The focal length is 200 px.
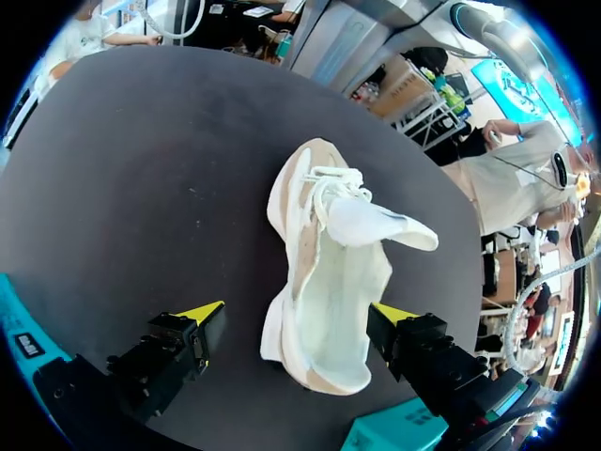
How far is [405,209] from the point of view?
356 millimetres

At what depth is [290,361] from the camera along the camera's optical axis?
5.48 inches

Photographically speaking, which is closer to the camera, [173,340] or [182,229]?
[173,340]

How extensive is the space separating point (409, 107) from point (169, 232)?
2.190m

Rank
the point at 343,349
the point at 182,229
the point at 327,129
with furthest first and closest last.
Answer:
the point at 327,129
the point at 182,229
the point at 343,349

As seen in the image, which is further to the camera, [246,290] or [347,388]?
[246,290]

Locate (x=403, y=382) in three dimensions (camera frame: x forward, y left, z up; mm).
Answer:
(262, -205, -299)

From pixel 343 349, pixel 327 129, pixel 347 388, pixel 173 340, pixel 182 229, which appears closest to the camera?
pixel 173 340

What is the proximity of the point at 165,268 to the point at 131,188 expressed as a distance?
0.114 m

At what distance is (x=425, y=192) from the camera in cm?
41.1

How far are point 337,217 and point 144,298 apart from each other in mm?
221

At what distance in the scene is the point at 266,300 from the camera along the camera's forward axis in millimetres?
220

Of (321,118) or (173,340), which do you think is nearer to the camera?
(173,340)

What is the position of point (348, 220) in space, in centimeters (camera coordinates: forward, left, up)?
(11.5, -3.0, 0.6)

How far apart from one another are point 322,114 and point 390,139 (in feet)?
0.606

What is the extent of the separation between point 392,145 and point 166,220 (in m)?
0.463

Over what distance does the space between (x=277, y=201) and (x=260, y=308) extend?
126 mm

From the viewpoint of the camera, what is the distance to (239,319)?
203mm

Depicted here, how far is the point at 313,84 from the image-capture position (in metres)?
0.353

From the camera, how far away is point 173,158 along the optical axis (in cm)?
21.2

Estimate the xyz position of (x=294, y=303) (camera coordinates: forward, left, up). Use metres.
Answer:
(0.140, 0.003, -0.054)

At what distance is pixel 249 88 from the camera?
28.5cm

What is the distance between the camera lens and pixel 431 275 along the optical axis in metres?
0.349
